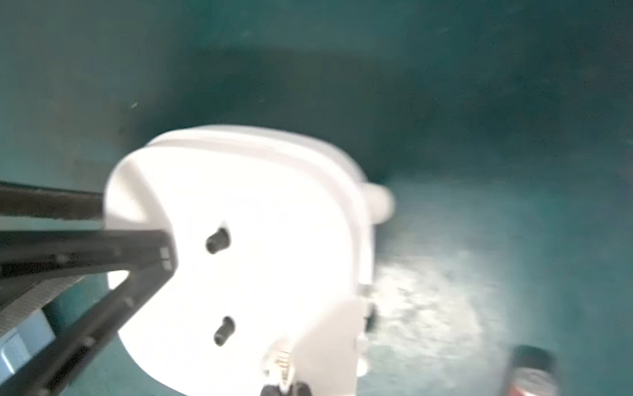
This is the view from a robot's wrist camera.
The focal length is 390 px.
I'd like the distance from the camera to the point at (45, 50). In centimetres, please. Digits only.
16.1
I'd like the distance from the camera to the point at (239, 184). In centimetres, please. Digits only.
11.2
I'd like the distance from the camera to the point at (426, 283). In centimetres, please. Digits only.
14.7
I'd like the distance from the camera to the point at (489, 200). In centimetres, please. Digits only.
13.4
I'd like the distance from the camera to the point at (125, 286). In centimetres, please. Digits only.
11.3
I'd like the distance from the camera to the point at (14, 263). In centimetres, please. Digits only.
8.9
